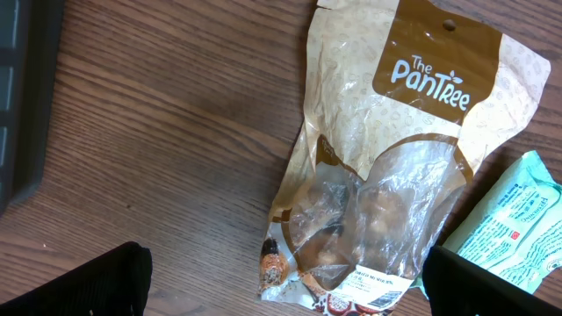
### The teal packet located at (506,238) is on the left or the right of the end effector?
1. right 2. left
1. right

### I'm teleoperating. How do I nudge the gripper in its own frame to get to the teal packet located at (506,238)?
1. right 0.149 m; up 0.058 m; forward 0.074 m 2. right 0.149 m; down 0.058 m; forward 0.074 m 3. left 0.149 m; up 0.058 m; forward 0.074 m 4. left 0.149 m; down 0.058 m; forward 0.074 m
2. right 0.149 m; down 0.058 m; forward 0.074 m

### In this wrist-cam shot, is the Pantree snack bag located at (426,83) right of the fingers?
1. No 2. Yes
2. Yes

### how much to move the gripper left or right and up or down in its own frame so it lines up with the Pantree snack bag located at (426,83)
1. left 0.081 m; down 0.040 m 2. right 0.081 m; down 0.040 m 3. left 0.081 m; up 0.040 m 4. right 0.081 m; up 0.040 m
4. right 0.081 m; up 0.040 m

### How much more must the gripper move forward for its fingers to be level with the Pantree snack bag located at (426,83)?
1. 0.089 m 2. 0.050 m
1. 0.089 m

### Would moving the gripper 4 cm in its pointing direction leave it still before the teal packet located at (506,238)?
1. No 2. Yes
2. Yes

